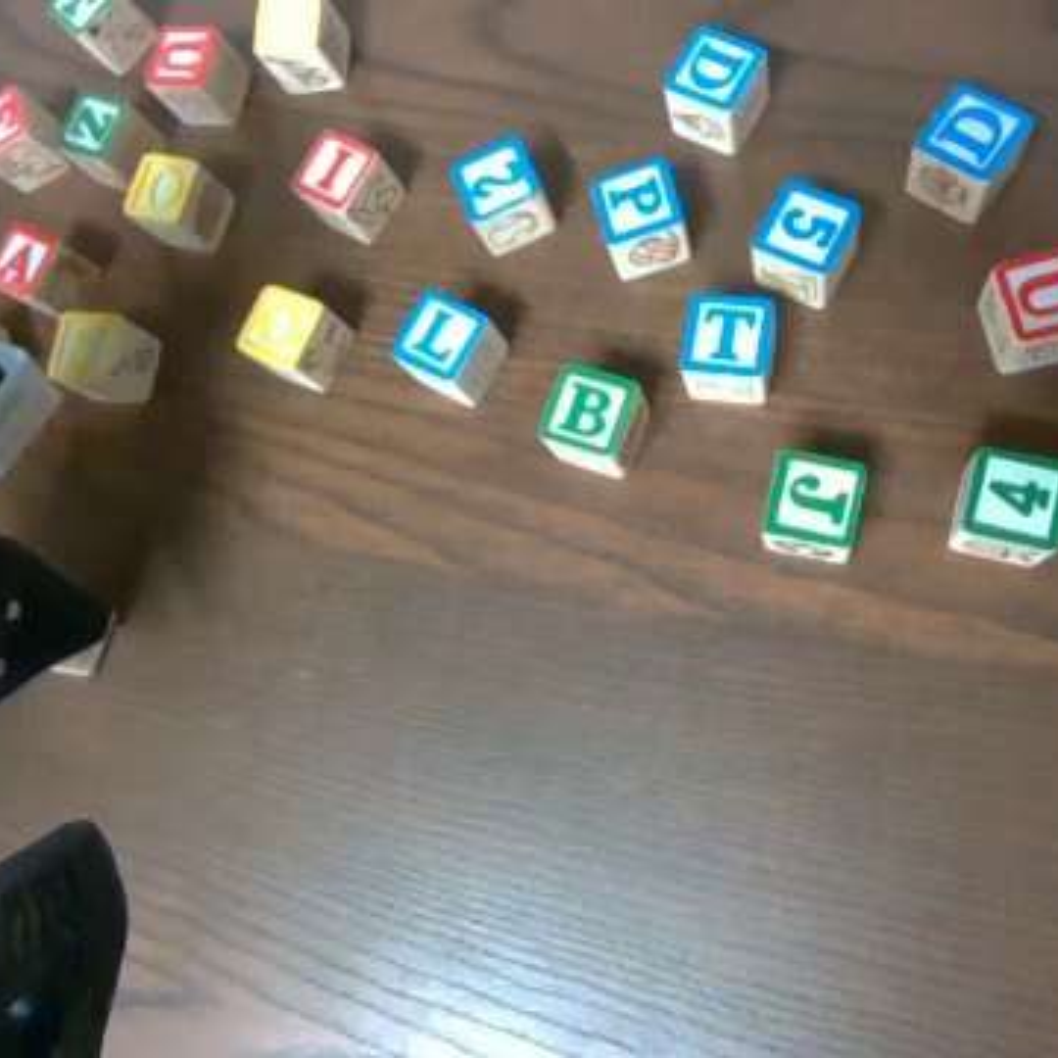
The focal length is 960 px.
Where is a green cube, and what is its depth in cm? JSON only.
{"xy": [821, 483], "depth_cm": 32.0}
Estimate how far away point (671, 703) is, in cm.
34.6
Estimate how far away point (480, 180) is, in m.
0.374
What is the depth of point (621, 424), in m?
0.341
